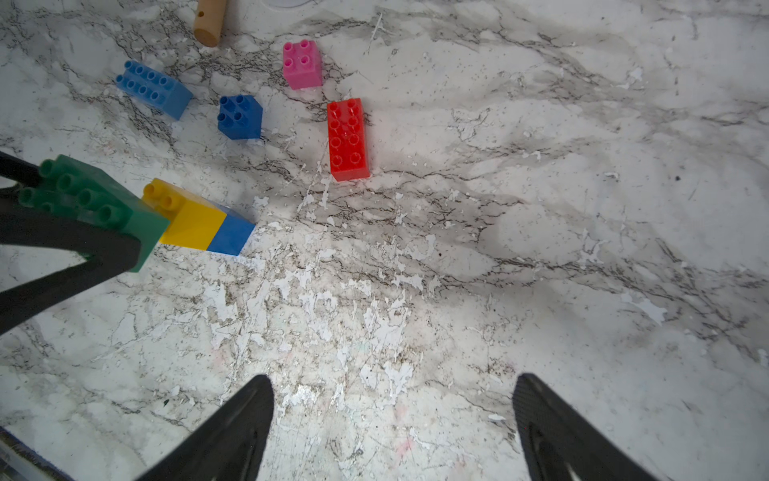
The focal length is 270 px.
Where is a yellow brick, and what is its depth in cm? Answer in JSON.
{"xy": [196, 217], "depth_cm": 18.3}
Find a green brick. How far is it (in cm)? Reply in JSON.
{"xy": [76, 193], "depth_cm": 12.7}
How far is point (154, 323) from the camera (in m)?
0.25
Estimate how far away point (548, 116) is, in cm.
24.0
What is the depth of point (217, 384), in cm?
23.5
